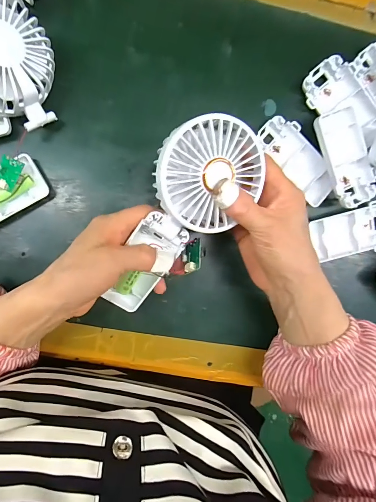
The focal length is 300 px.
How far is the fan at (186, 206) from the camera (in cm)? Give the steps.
Opposite edges: (209, 113), (132, 312)
Physical size ≈ 17.5 cm
Size in pixels = √((209 - 132)² + (312 - 113)²) = 213 px
Depth = focal length · physical size / size in pixels = 300 · 17.5 / 213 = 24.6 cm
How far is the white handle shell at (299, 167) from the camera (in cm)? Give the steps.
Opposite edges: (268, 120), (329, 194)
Physical size ≈ 9.7 cm
Size in pixels = √((329 - 268)² + (194 - 120)²) = 96 px
Depth = focal length · physical size / size in pixels = 300 · 9.7 / 96 = 30.3 cm
